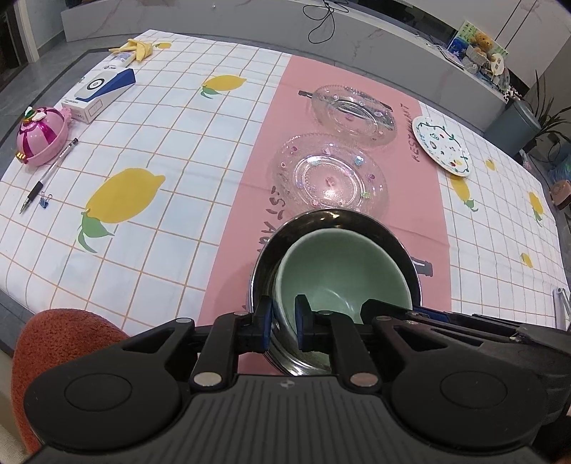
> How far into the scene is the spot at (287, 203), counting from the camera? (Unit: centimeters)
~29.8 cm.
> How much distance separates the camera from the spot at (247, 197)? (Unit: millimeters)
~292 mm.
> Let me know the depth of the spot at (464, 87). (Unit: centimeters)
~111.1 cm.
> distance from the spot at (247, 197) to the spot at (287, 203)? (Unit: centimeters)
~4.6 cm.
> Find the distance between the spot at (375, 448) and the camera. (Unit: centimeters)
~3.7 cm.
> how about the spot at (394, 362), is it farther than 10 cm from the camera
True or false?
False.
